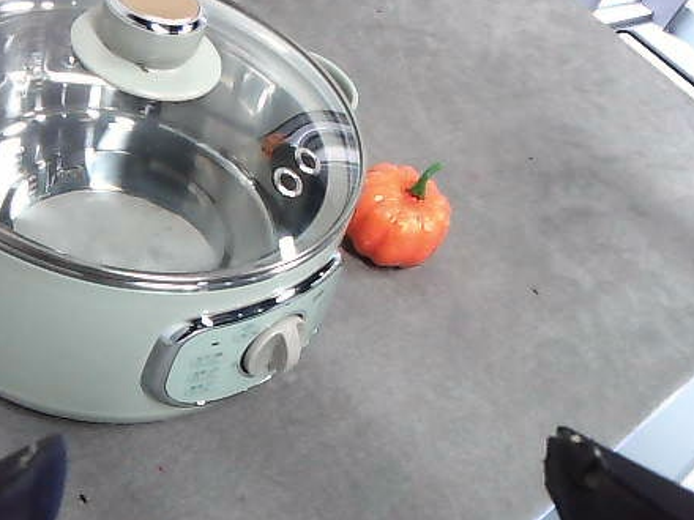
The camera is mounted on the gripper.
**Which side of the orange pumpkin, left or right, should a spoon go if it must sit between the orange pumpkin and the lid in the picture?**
left

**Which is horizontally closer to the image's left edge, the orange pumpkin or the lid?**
the lid

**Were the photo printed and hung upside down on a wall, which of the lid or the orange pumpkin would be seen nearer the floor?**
the lid

